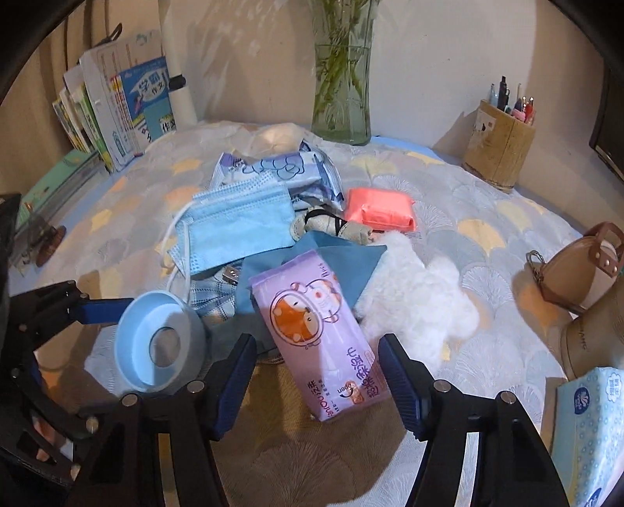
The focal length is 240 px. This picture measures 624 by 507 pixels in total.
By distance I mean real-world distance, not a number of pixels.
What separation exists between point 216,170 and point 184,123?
0.323 meters

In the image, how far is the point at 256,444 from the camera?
0.104 meters

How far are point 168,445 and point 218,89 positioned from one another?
0.561m

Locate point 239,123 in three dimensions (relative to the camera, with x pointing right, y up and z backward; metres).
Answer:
(-0.143, 0.290, -0.376)

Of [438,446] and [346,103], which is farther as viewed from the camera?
[346,103]

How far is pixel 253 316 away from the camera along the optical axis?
0.130 meters

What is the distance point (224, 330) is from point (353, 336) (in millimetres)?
78

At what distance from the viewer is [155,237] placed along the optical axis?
0.649 feet

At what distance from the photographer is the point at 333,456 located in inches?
3.94

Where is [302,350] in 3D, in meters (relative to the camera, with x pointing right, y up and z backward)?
(-0.005, -0.035, -0.108)

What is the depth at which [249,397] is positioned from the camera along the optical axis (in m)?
0.120

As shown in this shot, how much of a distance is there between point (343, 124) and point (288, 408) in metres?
0.350

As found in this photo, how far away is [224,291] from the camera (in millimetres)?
147

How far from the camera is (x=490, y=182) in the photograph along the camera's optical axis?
0.252 metres

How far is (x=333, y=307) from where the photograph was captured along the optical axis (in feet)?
0.365

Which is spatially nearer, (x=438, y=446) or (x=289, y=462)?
(x=438, y=446)

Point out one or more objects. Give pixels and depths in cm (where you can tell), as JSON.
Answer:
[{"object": "teal cloth", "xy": [335, 261], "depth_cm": 13.2}, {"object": "pen holder", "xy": [499, 144], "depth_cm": 20.9}, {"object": "white plush toy", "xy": [413, 289], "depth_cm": 11.8}, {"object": "pink pack", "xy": [380, 209], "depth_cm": 18.1}, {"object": "purple tissue pack", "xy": [316, 332], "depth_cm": 10.9}, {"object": "blue tissue box", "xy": [592, 429]}]
